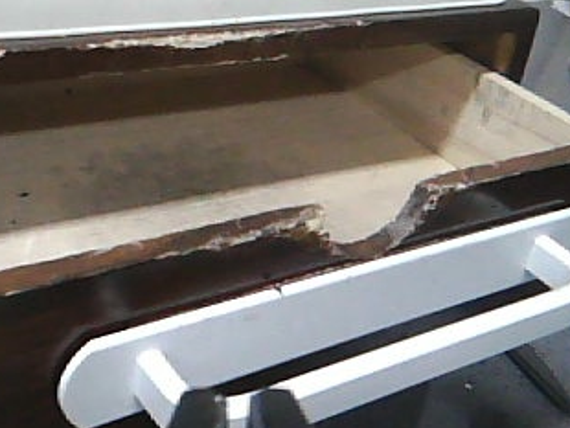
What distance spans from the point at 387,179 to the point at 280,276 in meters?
0.180

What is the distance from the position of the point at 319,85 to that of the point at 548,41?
622 mm

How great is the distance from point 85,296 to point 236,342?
0.167ft

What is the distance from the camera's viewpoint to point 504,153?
1.401 ft

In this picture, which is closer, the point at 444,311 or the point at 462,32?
the point at 444,311

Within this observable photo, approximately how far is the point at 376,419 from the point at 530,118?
170 millimetres

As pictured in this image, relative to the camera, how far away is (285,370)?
0.898ft

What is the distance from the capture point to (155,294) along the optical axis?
235 millimetres

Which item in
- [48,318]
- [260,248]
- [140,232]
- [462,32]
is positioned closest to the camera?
[48,318]

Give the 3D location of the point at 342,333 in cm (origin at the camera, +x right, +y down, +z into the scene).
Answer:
(1.8, 3.7, 28.1)

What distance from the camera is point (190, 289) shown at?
0.794ft

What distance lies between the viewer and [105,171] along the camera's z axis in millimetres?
392

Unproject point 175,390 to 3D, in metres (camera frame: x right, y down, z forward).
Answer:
(-0.028, 0.045, 0.230)

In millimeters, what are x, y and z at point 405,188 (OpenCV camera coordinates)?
(56, -12, 428)

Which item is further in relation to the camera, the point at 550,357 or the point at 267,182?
the point at 550,357

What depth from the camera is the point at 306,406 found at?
9.38 inches

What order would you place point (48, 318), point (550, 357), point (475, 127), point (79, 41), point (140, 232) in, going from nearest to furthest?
point (48, 318) → point (79, 41) → point (140, 232) → point (475, 127) → point (550, 357)

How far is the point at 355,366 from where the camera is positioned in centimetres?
25.2

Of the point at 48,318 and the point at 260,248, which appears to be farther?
the point at 260,248

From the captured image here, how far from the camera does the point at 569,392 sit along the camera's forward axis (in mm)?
515

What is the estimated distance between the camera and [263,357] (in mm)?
263

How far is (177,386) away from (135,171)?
0.594 feet
